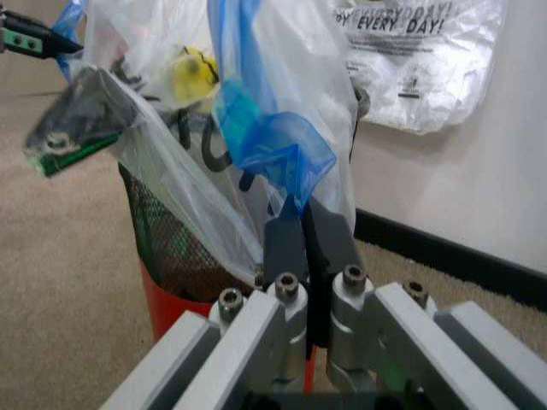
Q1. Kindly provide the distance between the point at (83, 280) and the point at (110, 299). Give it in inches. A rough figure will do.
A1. About 3 in, straight-line.

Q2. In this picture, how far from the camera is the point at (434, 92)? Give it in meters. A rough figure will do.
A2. I'd estimate 0.39 m.

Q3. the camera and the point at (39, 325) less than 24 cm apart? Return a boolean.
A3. false

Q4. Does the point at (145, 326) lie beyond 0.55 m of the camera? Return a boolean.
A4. false

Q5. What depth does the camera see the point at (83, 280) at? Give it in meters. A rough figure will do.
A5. Somewhere near 0.47 m.

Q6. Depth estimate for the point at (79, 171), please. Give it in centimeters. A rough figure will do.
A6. Maybe 85 cm.

